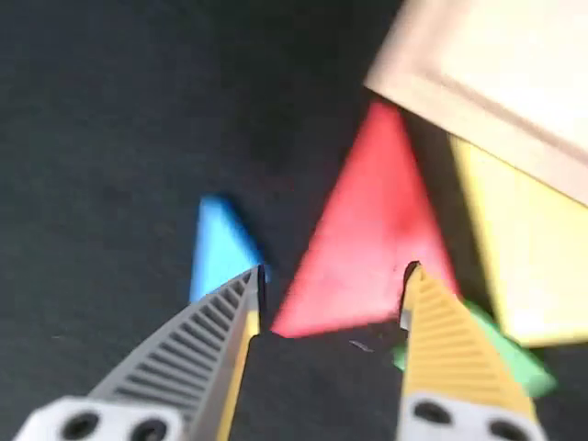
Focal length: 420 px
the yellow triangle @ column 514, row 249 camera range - 13.4 cm
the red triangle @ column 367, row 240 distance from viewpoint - 14.7 cm
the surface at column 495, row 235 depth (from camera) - 13.4 cm
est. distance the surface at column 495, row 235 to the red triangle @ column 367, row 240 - 4.0 cm
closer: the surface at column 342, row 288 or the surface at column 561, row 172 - the surface at column 561, row 172
